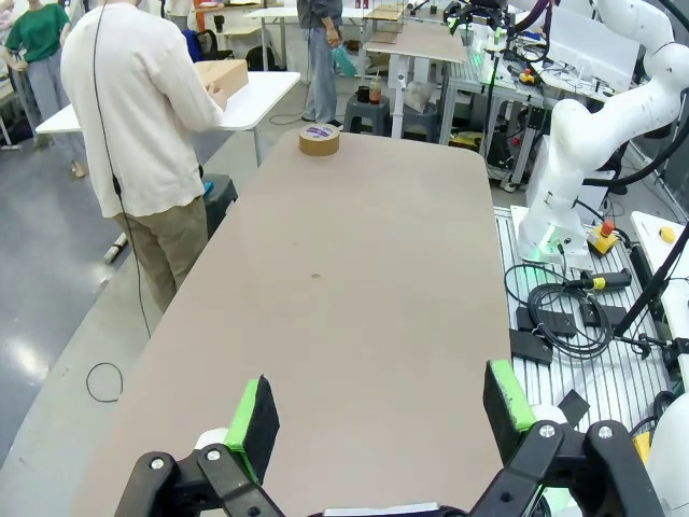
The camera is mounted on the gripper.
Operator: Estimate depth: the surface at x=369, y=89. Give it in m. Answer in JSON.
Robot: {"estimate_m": 2.488}
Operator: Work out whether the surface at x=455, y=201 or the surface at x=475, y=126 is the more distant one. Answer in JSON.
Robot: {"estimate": "surface at x=475, y=126"}
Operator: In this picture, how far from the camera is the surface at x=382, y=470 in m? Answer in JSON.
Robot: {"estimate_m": 0.473}
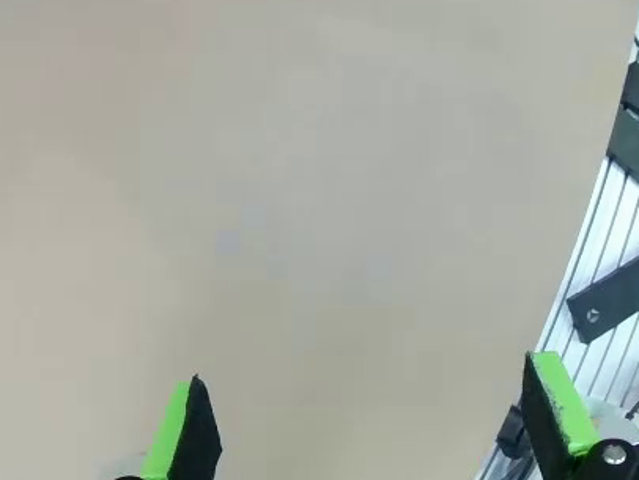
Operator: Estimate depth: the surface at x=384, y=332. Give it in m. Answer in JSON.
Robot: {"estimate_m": 0.458}
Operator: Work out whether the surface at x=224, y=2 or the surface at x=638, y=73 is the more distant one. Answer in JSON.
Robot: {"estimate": "surface at x=638, y=73"}
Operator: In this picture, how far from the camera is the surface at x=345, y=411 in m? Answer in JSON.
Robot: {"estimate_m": 0.455}
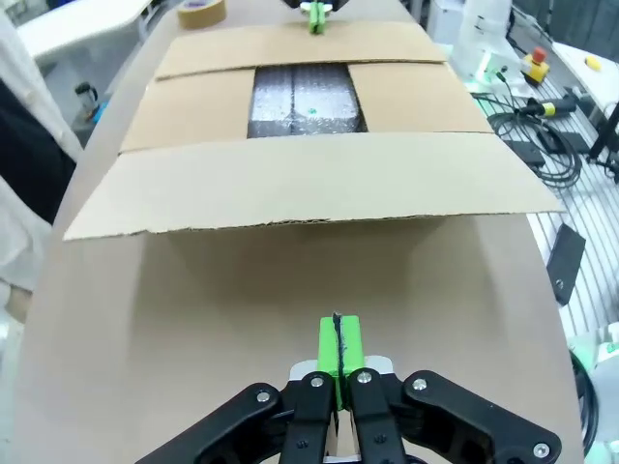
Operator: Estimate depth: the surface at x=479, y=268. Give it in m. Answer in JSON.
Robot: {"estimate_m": 0.335}
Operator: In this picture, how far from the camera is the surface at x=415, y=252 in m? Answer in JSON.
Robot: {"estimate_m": 0.347}
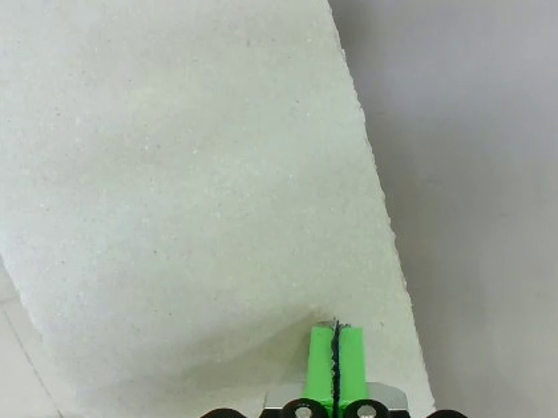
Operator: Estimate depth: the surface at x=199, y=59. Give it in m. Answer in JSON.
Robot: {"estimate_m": 0.132}
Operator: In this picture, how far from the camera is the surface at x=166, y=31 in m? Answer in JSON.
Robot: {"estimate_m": 0.129}
